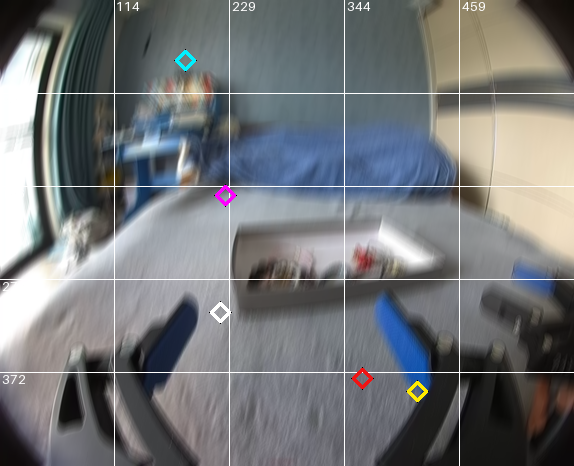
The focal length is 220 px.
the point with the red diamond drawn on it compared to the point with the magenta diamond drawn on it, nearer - The point with the red diamond drawn on it.
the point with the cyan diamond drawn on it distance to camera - 51.9 inches.
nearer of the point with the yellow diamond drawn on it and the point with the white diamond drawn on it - The point with the yellow diamond drawn on it.
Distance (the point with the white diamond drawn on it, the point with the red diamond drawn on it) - 6.5 inches.
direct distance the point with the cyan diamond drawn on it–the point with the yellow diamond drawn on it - 90.1 inches.
